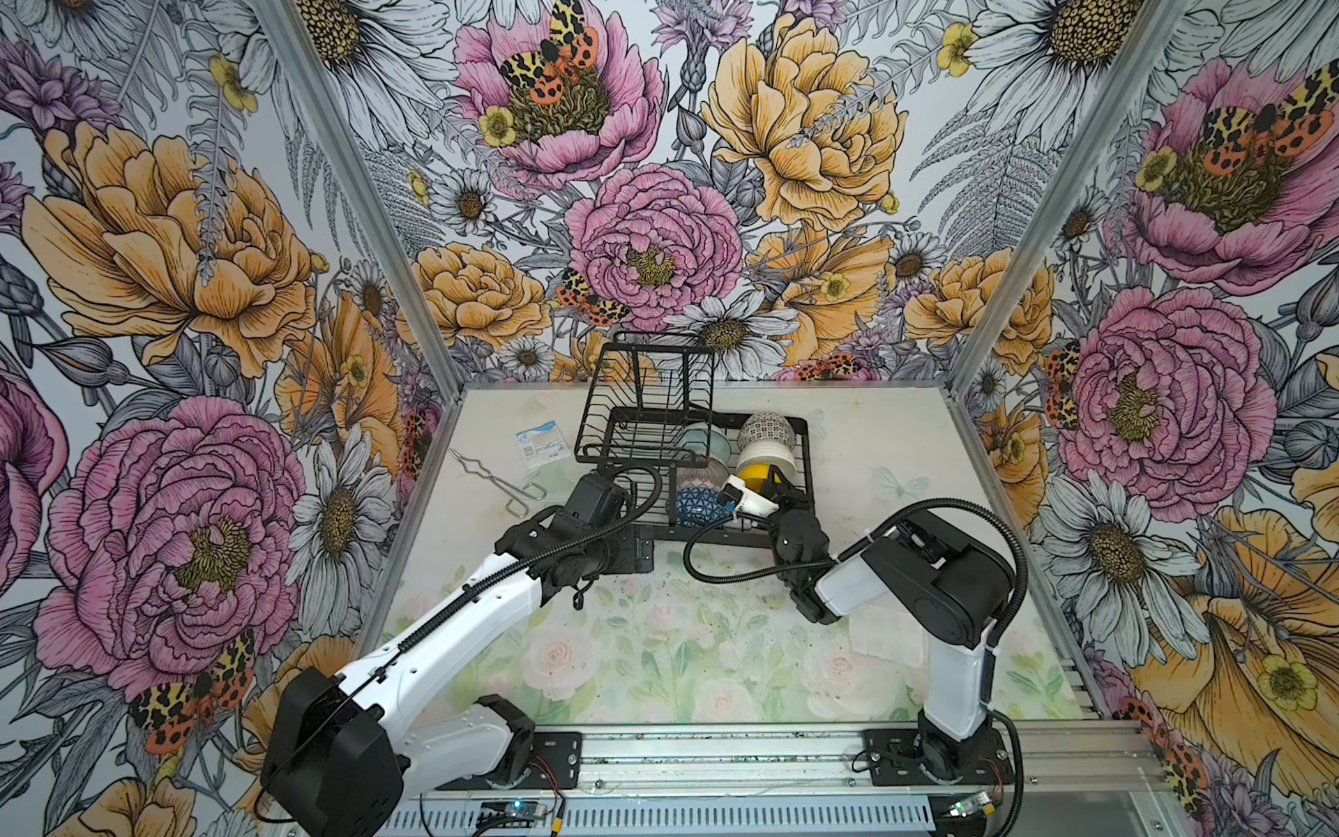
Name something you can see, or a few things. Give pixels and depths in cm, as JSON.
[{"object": "small blue white packet", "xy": [540, 444], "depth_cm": 112.0}]
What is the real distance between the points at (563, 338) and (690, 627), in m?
0.674
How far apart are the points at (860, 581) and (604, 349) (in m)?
0.583
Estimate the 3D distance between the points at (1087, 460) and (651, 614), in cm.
77.6
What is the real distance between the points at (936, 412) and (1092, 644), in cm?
53.2
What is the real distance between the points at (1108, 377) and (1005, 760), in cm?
60.1
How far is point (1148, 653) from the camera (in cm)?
77.7
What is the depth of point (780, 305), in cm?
111.4
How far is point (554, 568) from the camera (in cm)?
55.8
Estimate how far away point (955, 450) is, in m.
1.145
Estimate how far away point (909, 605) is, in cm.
55.5
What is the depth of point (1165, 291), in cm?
74.4
